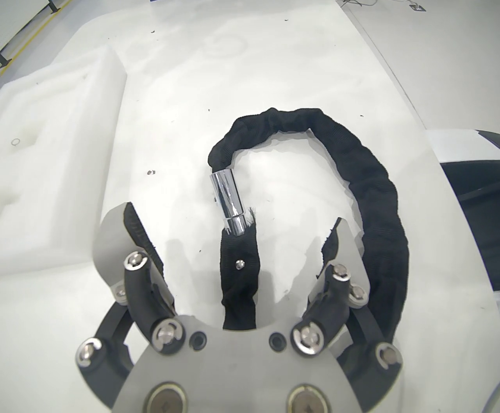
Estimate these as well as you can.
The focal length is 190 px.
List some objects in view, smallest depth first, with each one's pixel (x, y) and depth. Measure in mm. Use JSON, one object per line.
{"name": "black chain bike lock", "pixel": [385, 256], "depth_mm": 120}
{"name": "white foam block", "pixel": [58, 122], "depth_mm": 209}

